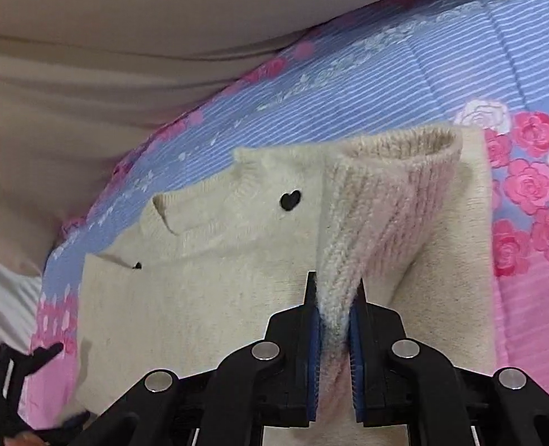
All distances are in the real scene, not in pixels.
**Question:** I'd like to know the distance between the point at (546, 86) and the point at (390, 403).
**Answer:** About 22.3 cm

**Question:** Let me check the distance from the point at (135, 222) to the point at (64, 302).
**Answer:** About 26.3 cm

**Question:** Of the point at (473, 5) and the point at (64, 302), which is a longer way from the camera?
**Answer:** The point at (64, 302)

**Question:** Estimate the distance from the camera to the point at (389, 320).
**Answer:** About 9.6 cm

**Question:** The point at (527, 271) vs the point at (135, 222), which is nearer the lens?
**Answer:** The point at (527, 271)

